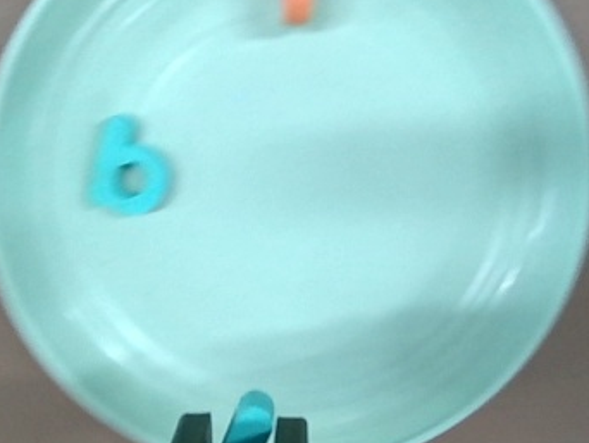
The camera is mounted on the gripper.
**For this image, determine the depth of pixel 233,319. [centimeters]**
24.5 cm

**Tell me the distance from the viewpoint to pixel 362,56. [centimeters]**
22.6 cm

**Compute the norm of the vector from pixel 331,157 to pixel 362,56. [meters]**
0.036 m

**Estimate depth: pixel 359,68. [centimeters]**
22.7 cm

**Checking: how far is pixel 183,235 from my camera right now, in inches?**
9.3 in

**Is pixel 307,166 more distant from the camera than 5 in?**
yes

